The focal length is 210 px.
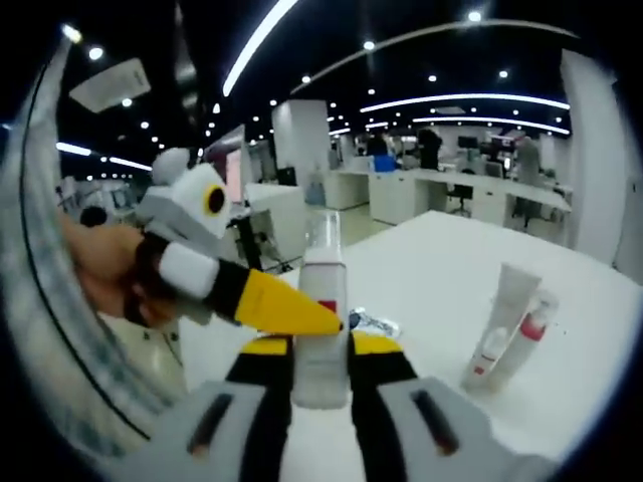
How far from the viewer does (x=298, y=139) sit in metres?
4.416

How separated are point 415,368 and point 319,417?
0.546ft

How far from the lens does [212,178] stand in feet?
0.492

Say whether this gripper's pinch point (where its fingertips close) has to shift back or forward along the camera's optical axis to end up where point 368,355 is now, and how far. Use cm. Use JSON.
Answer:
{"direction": "back", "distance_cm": 4.4}

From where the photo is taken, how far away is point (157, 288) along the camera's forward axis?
0.106 m

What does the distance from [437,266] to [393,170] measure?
9.615 ft

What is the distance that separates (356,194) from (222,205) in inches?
156.32

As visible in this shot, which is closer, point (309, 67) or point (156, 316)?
point (156, 316)

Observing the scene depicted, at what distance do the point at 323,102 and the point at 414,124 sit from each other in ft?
10.298

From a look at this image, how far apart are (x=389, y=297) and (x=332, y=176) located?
3570 mm

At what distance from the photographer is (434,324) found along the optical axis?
34.4 centimetres

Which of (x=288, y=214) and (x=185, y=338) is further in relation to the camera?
(x=288, y=214)

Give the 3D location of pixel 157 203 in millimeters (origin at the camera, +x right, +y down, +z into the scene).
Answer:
(-119, -26, 116)

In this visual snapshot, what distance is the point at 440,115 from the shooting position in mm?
4795

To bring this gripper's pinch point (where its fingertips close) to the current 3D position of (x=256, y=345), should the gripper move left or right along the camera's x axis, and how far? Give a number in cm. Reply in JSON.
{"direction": "left", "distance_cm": 4.4}

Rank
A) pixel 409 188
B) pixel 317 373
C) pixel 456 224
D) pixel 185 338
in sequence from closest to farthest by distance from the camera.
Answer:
pixel 317 373 → pixel 185 338 → pixel 456 224 → pixel 409 188

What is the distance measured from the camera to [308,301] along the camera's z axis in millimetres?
99

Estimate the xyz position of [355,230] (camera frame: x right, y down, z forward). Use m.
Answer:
(0.470, -0.131, 2.962)

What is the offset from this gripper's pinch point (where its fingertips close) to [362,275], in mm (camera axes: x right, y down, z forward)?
(95, 40, 420)

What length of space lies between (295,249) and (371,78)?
12.981ft

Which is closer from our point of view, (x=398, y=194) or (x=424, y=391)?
(x=424, y=391)

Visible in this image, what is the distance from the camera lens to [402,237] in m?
0.740

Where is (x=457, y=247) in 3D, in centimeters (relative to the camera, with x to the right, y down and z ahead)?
(46.1, 2.7, 61.1)

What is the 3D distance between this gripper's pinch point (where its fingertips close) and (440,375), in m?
0.261

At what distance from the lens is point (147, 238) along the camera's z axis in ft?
0.356

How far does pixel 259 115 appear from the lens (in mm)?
4980

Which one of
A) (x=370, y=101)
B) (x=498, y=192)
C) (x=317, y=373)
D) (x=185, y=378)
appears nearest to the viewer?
(x=317, y=373)
